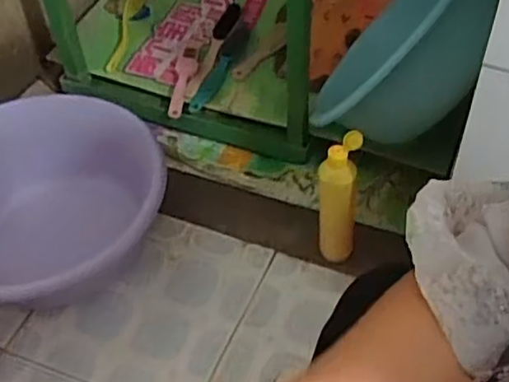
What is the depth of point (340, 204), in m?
0.936
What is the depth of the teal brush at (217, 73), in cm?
124.1
